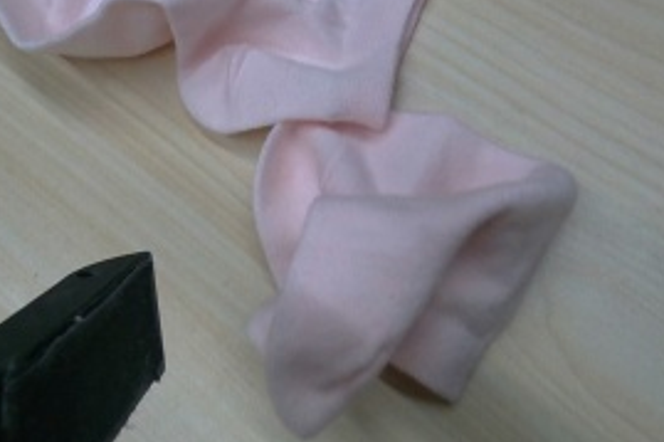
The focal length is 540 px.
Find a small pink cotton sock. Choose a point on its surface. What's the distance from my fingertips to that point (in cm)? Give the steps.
Where the fingertips would meet: pixel (414, 268), depth ≈ 11.2 cm
Small pink cotton sock: pixel (287, 16), depth ≈ 17.4 cm
Ahead = object depth − fingertip depth = 17.4 − 11.2 = 6.2 cm
Right of the fingertips ≈ -3.6 cm
Down from the fingertips ≈ -7.8 cm
Total distance = √(ahead² + right² + down²) = √(6.2² + (-3.6)² + (-7.8)²) = 10.6 cm
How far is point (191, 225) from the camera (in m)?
0.17
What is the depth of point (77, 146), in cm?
18.3
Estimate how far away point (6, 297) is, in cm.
17.0
